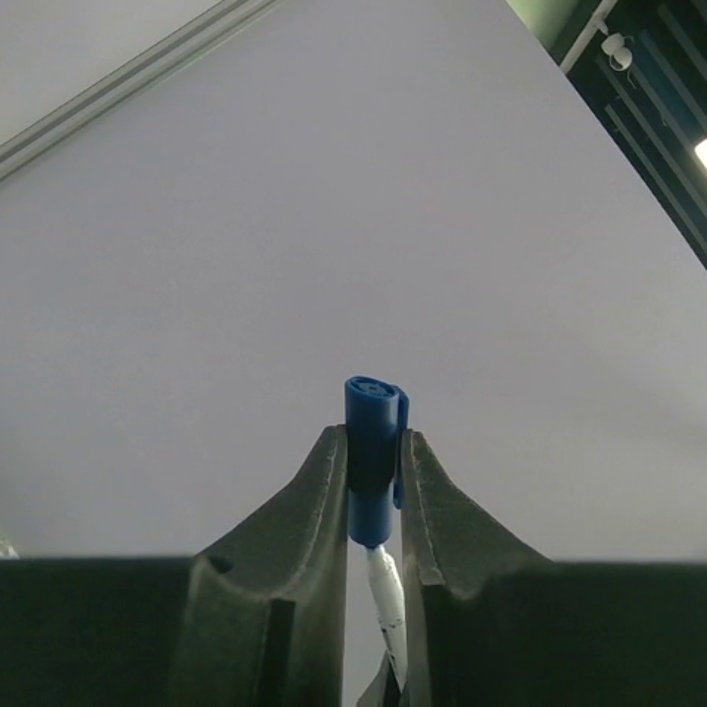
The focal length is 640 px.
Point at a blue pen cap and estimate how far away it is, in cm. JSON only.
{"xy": [373, 398], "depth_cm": 14.0}
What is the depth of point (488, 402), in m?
0.866
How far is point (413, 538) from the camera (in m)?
0.085
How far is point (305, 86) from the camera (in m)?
0.867
